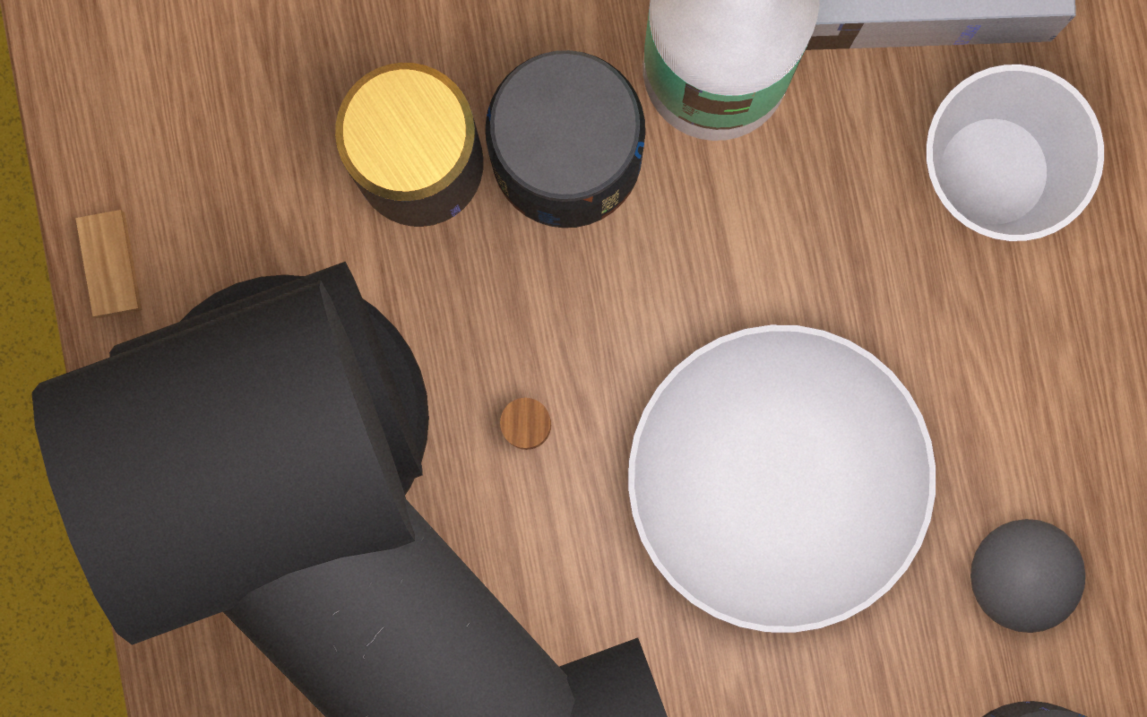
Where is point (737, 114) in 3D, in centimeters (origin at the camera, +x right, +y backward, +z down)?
(7.9, -134.9, -11.8)

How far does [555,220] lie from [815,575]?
0.731 ft

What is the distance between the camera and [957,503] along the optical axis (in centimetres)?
142.6

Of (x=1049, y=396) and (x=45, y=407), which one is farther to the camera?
(x=1049, y=396)

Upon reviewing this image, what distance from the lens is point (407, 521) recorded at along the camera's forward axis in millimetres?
1086

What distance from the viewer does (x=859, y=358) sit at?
1393 mm

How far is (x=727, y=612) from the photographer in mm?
1384

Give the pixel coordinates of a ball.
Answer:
[1028,575]

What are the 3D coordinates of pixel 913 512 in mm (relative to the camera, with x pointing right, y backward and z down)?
(170, -1395, 77)

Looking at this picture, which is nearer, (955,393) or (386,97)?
(386,97)

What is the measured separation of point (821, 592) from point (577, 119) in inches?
10.72

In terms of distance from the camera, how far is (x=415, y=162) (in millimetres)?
1316

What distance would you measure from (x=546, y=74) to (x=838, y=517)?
27.7cm

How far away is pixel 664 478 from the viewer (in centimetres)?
141.1

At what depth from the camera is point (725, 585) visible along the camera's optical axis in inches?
55.33

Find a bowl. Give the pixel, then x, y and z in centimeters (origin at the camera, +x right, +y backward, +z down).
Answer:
[781, 479], at (10.6, -142.4, 6.2)

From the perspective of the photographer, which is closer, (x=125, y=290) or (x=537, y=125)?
(x=537, y=125)

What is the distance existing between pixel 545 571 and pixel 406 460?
0.499ft

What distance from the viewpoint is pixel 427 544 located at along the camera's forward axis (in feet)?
3.634
